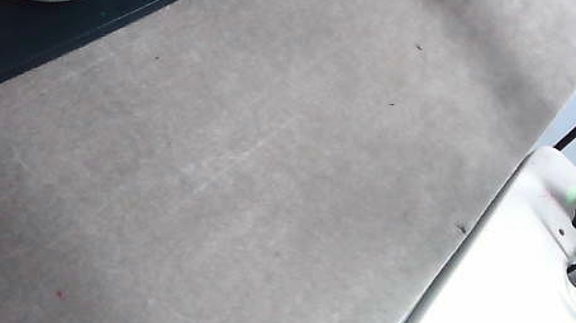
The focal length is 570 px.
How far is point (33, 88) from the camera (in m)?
0.317
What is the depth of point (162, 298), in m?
0.305
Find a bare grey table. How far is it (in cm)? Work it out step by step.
Position in the image: (237, 204)
Edges: (54, 62), (398, 318)
Size in pixels = sqrt((398 - 54)^2 + (318 - 62)^2) = 429 px
Actual size ≈ 25.7 cm
Depth = focal length * actual size / size in pixels = 570 * 25.7 / 429 = 34.1 cm
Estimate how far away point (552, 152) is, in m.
0.502
